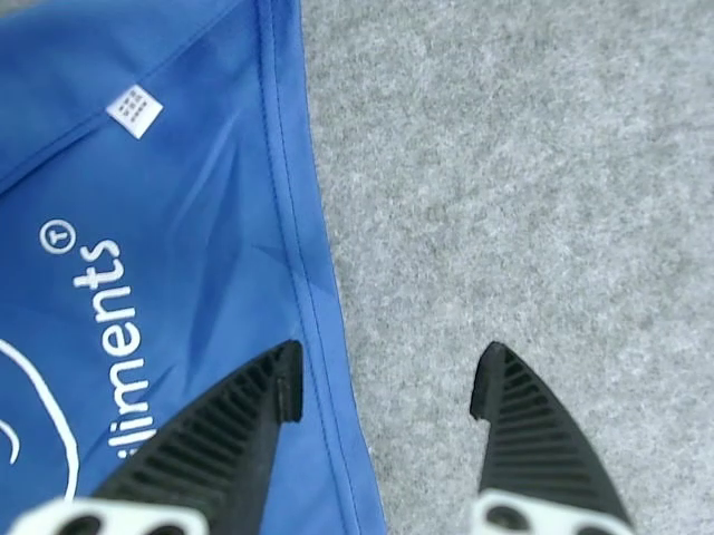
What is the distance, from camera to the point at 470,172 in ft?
0.64

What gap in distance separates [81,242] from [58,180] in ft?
0.08

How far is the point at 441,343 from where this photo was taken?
0.20m

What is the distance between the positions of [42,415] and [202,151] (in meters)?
0.13

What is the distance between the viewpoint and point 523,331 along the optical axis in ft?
0.67

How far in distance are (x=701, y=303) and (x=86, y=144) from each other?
0.803 feet

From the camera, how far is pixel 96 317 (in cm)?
20.2

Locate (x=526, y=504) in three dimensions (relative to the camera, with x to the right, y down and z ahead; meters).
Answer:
(0.026, 0.035, 0.074)

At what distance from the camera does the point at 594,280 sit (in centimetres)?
20.0

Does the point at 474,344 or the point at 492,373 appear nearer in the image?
the point at 492,373

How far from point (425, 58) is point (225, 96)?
2.97 inches

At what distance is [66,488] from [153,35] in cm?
18.5

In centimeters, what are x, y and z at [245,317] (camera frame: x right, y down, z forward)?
(-4.2, 2.2, 20.3)

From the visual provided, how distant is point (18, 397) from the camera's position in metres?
0.20

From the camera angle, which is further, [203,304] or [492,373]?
[203,304]

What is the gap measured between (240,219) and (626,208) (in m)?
0.15

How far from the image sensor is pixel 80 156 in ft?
0.63

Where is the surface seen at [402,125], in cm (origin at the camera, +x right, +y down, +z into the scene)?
(2.0, -5.2, 19.2)

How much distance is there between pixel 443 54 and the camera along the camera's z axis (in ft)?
0.62

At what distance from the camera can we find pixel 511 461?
0.286 feet

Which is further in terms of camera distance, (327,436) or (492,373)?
(327,436)
